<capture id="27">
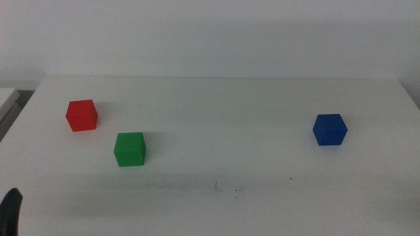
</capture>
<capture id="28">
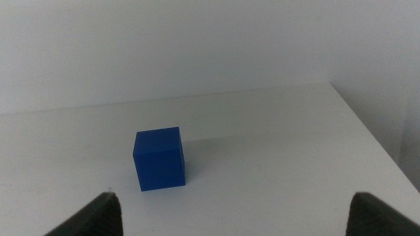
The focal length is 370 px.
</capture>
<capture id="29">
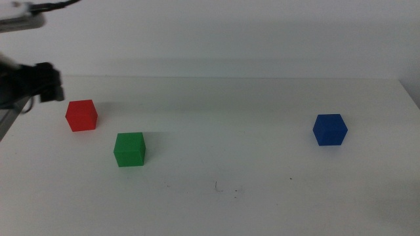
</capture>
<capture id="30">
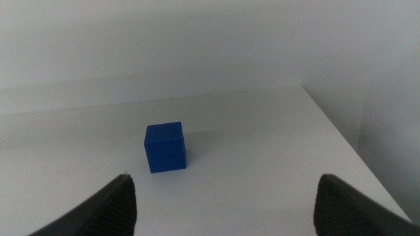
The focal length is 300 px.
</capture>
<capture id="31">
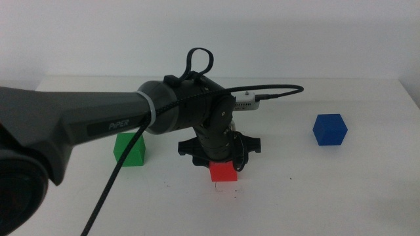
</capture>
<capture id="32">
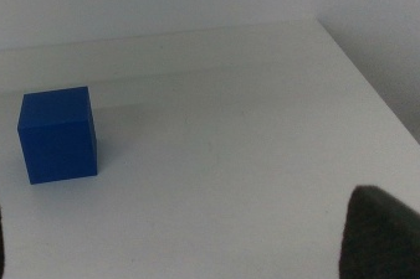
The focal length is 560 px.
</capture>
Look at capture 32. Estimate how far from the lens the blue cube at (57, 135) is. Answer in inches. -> 15.6
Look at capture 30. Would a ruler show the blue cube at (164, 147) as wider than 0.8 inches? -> yes
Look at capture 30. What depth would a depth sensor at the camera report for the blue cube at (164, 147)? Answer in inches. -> 15.6
